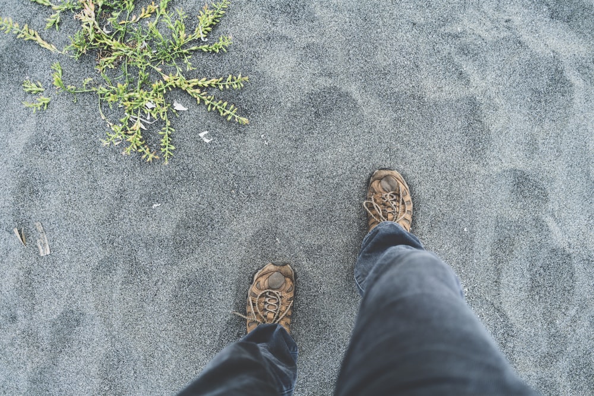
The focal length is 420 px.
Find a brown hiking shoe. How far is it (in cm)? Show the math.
Pixel: (271, 296)
Endpoints: (249, 332), (281, 262)
Size in pixels = √((281 − 249)² + (332 − 262)²) = 77 px
Physical size ≈ 17.5 cm
Depth = focal length × physical size ÷ size in pixels = 420 × 17.5 ÷ 77 = 95.5 cm
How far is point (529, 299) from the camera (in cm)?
95.9
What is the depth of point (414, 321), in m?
0.61
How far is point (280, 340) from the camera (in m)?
0.87
